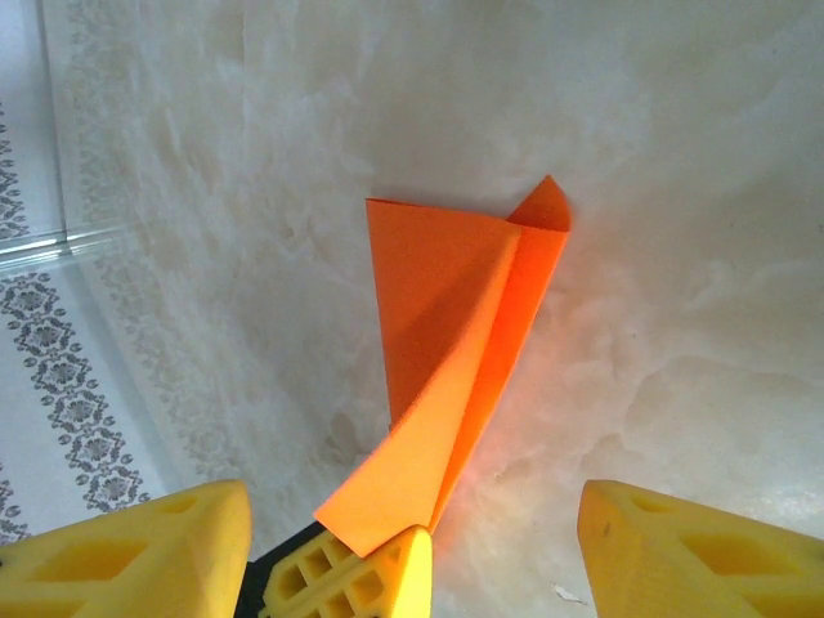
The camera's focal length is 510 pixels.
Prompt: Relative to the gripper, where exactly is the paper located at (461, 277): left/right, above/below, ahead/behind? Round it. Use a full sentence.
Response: Reaching the paper located at (461, 277) means the fingers travel 0.01 m to the right, 0.01 m up and 0.08 m forward.

